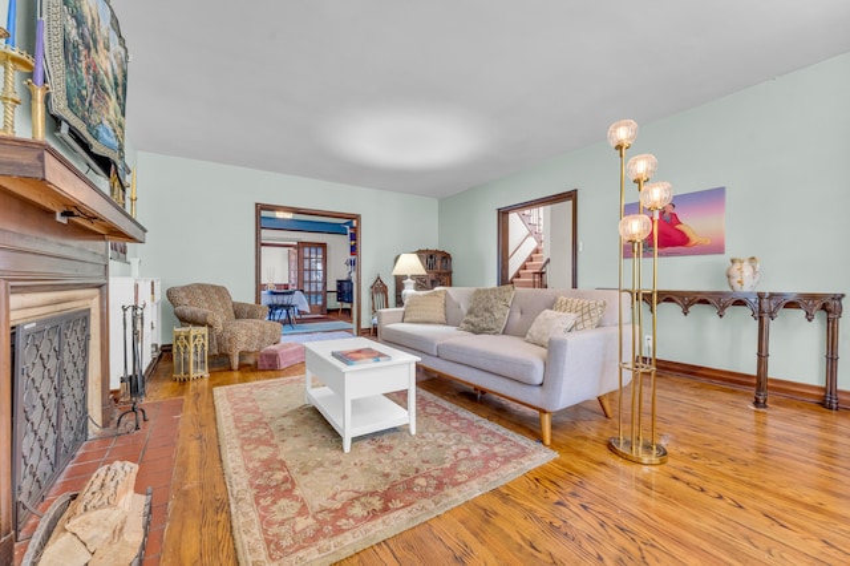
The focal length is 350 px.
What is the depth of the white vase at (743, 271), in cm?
285.2
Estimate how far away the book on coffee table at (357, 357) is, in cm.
210.8
